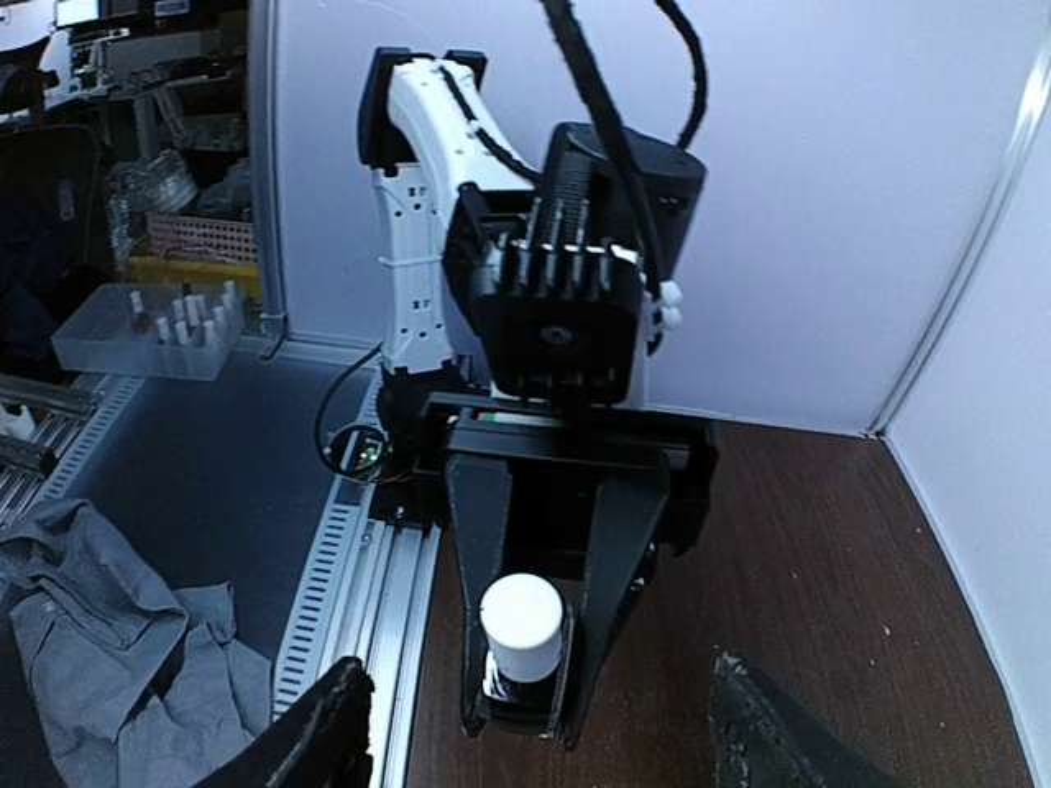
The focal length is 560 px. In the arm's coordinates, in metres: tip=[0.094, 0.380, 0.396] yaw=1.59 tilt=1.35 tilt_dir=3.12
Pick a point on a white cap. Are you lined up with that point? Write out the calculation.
White cap: at (519, 603)
Where the gripper would land if lowered vertically: below the image
Offset right in the image ≈ -0.005 m
Offset up in the image ≈ 0.015 m
Image right, in the arm's axes = (cos(yaw), sin(yaw)) = (cos(1.59), sin(1.59)) = (-0.019, 1.000)
Image up, in the arm's axes = (-sin(yaw), cos(yaw)) = (-1.000, -0.019)
Move = offset right × image right + offset up × image up = -0.005 × (-0.019, 1.000) + 0.015 × (-1.000, -0.019) = (-0.015, -0.005) m
New position = tip + move = (0.094, 0.380) + (-0.015, -0.005) = (0.079, 0.375) m
Distance to move = √((-0.015)² + (-0.005)²) = 0.016 m
Lined up (within 0.02 m)? 0.016 < 0.02, so yes
